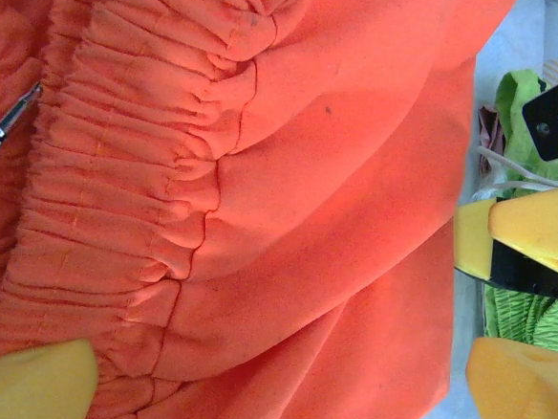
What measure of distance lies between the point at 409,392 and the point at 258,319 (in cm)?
10.1

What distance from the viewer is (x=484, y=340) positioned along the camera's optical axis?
0.087 m

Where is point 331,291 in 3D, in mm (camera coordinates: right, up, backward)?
(19, -29, -134)

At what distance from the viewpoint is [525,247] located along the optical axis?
15.6 centimetres

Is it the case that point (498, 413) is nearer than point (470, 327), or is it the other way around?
point (498, 413)

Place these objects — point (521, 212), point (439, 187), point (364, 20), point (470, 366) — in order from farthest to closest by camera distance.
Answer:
point (439, 187), point (521, 212), point (364, 20), point (470, 366)

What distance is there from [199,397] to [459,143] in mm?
194

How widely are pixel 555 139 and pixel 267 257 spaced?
21.8 cm

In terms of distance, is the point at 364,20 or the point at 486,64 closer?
the point at 364,20

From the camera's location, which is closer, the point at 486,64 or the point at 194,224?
the point at 194,224

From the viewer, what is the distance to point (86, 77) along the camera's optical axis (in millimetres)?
82

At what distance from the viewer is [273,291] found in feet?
0.396

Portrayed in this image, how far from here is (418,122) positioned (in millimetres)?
198

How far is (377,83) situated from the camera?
14.8cm

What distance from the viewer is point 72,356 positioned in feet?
0.275

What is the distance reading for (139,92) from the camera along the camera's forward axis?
0.086 m

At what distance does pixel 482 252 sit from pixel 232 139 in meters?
0.222

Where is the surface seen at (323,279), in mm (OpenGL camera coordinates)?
(16, -25, -133)

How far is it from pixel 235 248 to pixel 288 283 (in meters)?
0.025

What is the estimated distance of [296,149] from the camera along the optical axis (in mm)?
123

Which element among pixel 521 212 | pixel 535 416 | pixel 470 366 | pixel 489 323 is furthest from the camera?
pixel 489 323

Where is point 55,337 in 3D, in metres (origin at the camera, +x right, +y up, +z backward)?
(-0.054, -0.031, -0.089)

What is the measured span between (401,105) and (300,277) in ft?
0.295
